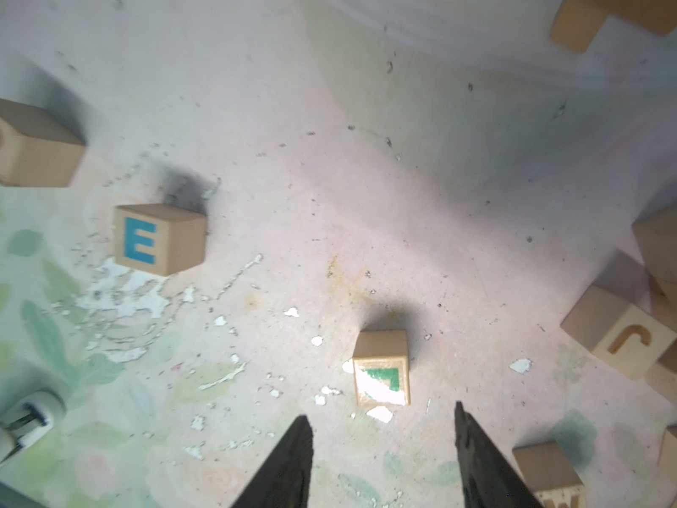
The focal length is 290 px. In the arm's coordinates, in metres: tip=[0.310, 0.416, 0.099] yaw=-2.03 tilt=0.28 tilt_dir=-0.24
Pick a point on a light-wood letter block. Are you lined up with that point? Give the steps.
Light-wood letter block: at (607, 323)
Going straight down, the gripper lands at: (386, 322)
Error right in the picture ≈ 0.112 m
Error up in the picture ≈ 0.013 m
Picture right, in the arm's axes = (cos(yaw), sin(yaw)) = (cos(-2.03), sin(-2.03)) = (-0.443, -0.896)
Picture up, in the arm's axes = (-sin(yaw), cos(yaw)) = (0.896, -0.443)
Move = error right × picture right + error up × picture up = 0.112 × (-0.443, -0.896) + 0.013 × (0.896, -0.443) = (-0.038, -0.106) m
New position = tip + move = (0.310, 0.416) + (-0.038, -0.106) = (0.272, 0.310) m
Distance to move = √((-0.038)² + (-0.106)²) = 0.113 m
Lined up (within 0.02 m)? 0.113 ≥ 0.02, so no
